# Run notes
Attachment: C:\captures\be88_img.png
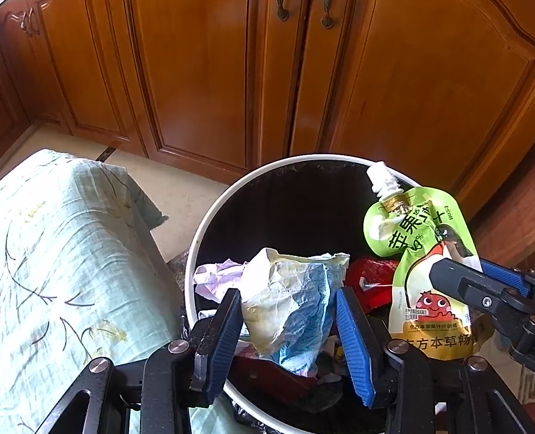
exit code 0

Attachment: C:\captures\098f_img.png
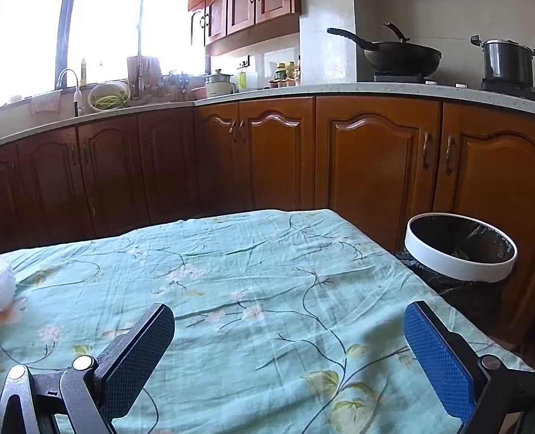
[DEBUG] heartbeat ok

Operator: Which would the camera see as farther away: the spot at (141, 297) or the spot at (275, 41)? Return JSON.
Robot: {"result": "spot at (275, 41)"}
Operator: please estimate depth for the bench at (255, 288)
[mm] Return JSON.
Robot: {"result_mm": 334}
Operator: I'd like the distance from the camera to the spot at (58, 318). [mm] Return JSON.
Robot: {"result_mm": 263}
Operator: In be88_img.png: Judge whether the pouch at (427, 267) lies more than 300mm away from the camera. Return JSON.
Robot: {"result": false}
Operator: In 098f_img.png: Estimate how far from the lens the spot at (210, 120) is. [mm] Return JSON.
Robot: {"result_mm": 1465}
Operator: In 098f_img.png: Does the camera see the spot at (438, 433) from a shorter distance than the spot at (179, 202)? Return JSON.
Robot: {"result": true}
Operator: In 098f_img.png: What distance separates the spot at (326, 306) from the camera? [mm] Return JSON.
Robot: {"result_mm": 294}
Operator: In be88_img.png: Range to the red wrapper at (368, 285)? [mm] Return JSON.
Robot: {"result_mm": 230}
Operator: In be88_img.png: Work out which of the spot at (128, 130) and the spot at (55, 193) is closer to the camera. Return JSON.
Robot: {"result": "spot at (55, 193)"}
